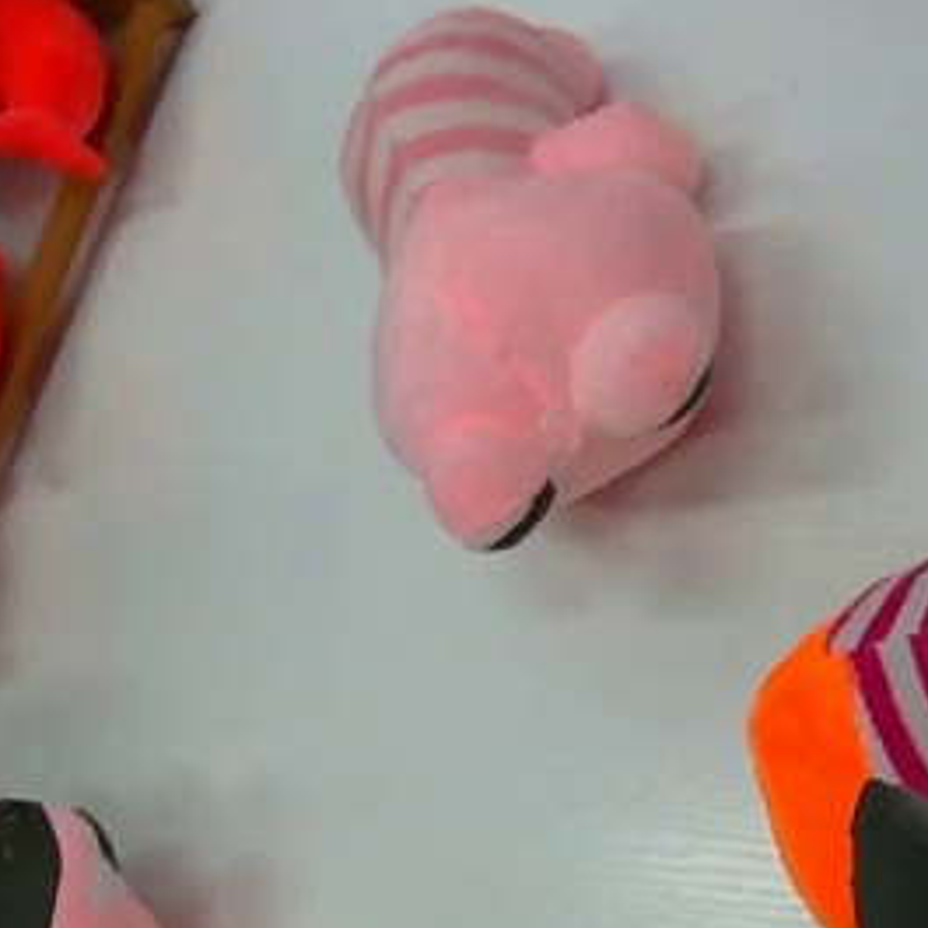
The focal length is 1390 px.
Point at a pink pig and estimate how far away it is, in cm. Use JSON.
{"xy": [527, 211], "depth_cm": 37.0}
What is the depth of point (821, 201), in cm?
40.3
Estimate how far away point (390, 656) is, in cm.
47.3
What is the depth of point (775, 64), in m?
0.427
